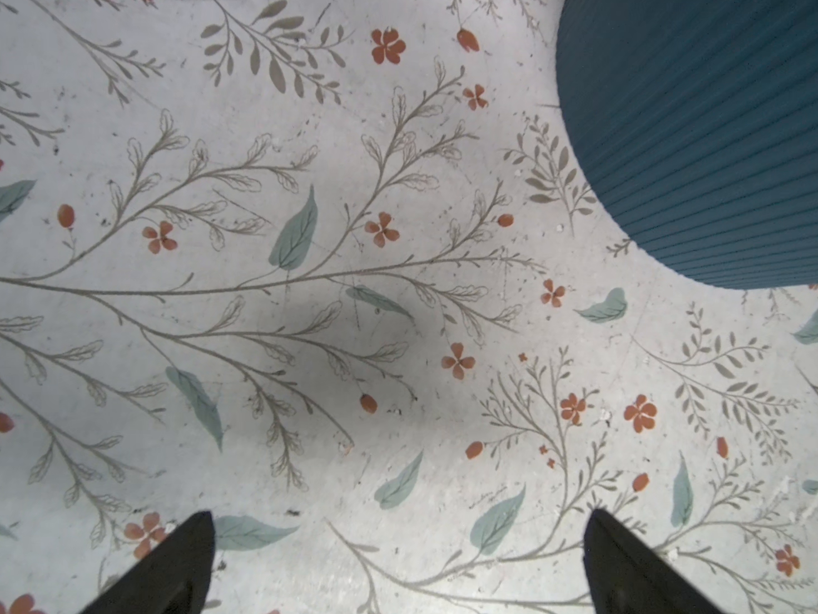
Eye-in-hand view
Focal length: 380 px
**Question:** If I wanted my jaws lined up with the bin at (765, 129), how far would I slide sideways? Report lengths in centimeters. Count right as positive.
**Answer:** 11.3

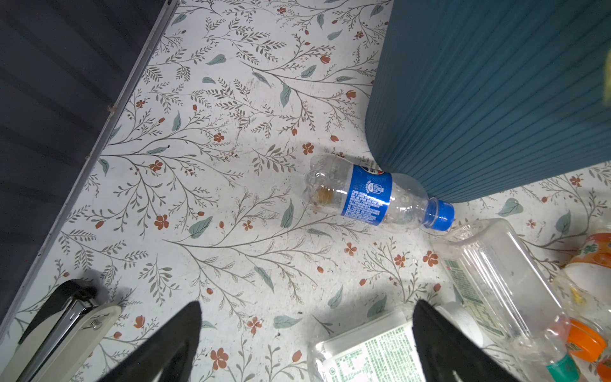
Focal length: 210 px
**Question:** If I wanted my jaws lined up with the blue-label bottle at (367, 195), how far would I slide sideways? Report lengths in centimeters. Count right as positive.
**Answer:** 6.4

